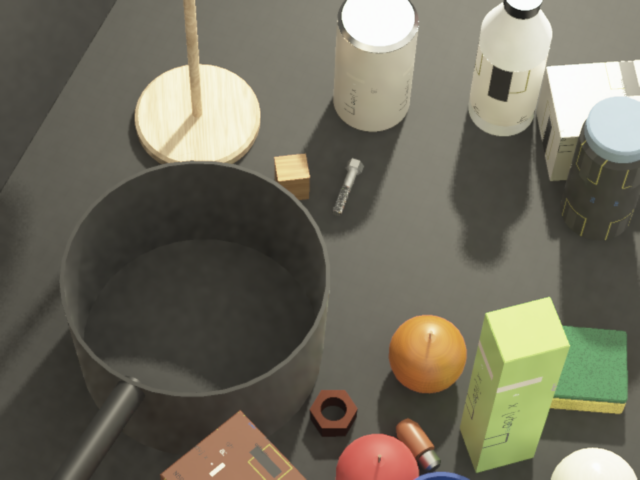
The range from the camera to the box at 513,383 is 118 cm.
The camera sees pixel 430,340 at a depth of 131 cm.
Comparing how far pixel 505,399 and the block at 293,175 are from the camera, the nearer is pixel 505,399.
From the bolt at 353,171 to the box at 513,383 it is 32 cm.
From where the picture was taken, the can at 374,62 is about 138 cm away.
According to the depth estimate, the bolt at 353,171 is 144 cm from the camera.
